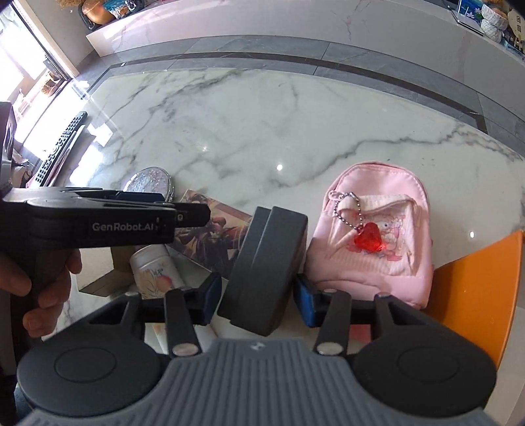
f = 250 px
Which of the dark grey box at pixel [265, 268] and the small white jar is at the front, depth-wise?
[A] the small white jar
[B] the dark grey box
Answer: [B] the dark grey box
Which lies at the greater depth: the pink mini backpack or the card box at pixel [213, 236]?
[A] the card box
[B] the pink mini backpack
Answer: [A] the card box
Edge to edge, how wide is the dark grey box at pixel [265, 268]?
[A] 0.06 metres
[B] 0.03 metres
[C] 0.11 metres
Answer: [B] 0.03 metres
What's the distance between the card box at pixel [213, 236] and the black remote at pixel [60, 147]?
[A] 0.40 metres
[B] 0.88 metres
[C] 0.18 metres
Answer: [A] 0.40 metres
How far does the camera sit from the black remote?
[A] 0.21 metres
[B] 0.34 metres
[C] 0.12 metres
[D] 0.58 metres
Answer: [B] 0.34 metres
